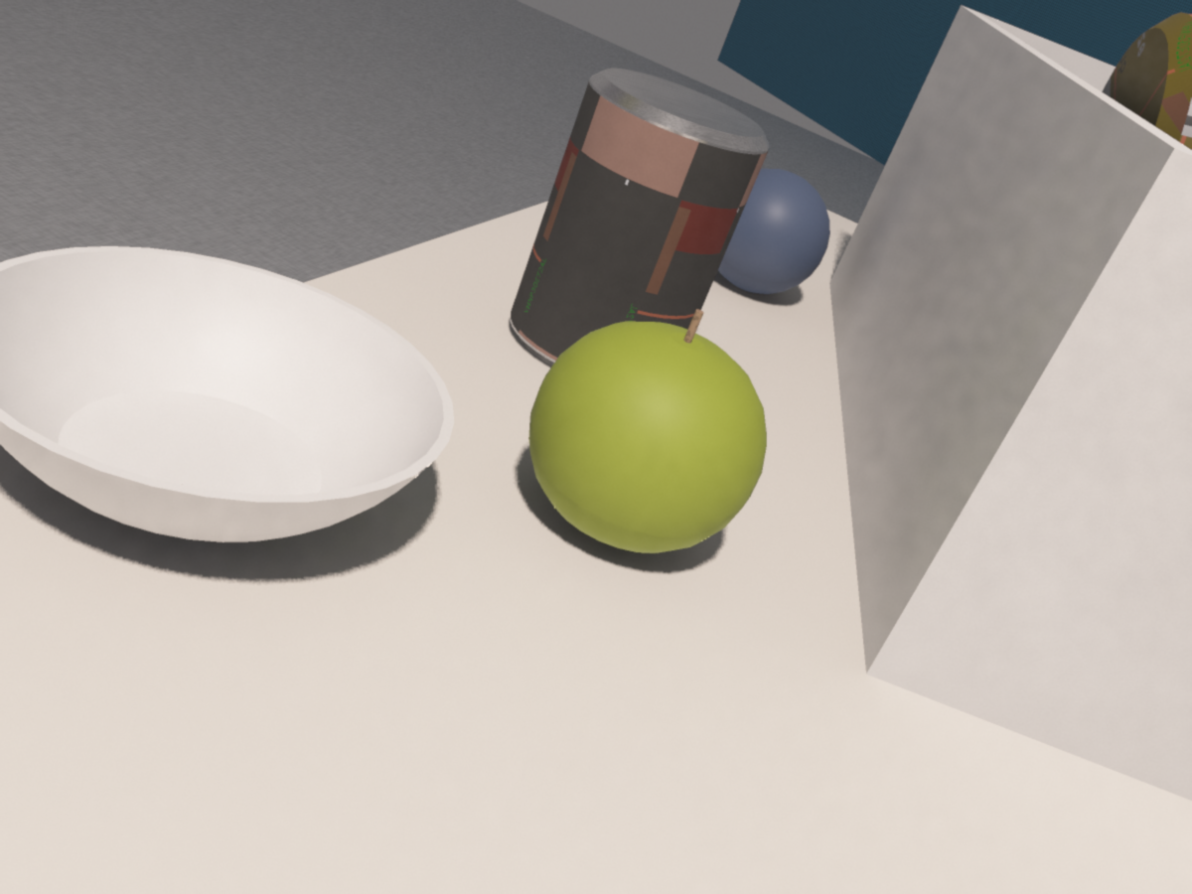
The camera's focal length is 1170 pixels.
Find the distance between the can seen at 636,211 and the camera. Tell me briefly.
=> In camera coordinates, the can seen at 636,211 has a depth of 17.0 inches.
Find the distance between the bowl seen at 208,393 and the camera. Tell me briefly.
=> In camera coordinates, the bowl seen at 208,393 has a depth of 14.0 inches.
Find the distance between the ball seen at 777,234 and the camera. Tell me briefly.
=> In camera coordinates, the ball seen at 777,234 has a depth of 23.7 inches.
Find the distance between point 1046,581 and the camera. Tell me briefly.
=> In camera coordinates, point 1046,581 has a depth of 13.2 inches.
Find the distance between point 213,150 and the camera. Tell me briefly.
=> In camera coordinates, point 213,150 has a depth of 91.9 inches.
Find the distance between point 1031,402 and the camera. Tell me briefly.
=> In camera coordinates, point 1031,402 has a depth of 12.3 inches.
